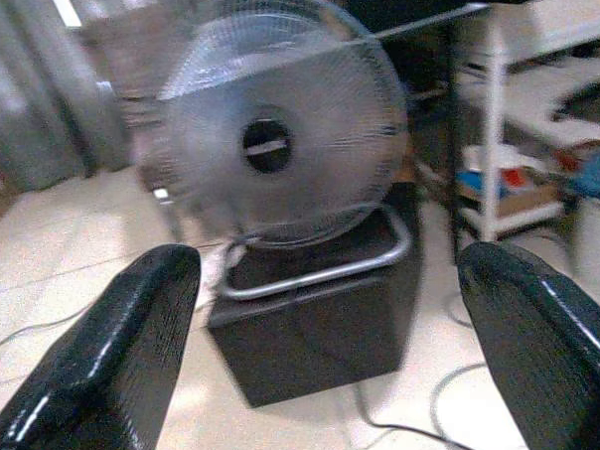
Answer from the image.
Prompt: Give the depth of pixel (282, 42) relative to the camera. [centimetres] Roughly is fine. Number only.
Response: 66

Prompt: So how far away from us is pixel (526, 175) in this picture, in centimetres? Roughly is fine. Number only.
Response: 111

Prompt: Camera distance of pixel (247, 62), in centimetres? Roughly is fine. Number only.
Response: 67

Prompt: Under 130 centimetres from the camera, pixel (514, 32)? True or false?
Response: True.

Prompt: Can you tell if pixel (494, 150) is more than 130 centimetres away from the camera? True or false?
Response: False.

